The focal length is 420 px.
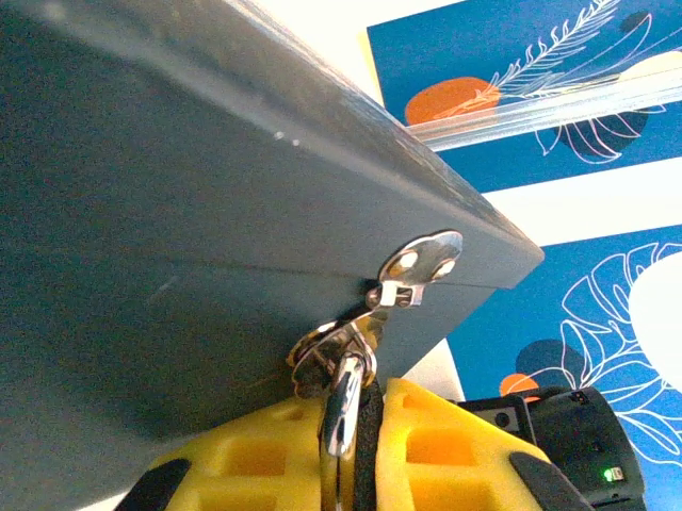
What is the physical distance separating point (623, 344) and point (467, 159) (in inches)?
15.40

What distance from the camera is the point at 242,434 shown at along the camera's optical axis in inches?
2.81

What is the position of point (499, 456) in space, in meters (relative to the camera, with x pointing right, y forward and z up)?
(0.024, 0.063, -0.030)

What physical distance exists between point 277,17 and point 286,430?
525 millimetres

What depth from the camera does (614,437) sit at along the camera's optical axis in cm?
20.6

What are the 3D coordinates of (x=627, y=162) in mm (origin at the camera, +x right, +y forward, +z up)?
(479, 696, 155)

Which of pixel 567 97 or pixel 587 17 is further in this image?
pixel 567 97

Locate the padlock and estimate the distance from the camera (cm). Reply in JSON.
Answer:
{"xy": [343, 394], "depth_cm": 7.3}

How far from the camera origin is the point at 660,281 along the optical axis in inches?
25.37

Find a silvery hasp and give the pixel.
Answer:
[421, 261]

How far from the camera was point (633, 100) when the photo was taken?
27.68 inches

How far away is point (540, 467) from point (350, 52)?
58.7cm

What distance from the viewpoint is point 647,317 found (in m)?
0.635

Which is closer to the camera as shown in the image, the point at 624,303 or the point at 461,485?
the point at 461,485

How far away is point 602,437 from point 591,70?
65.2cm

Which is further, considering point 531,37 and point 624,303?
point 624,303

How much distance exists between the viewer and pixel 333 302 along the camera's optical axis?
0.269ft

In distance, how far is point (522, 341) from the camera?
666mm

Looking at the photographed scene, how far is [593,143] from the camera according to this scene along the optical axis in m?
0.715
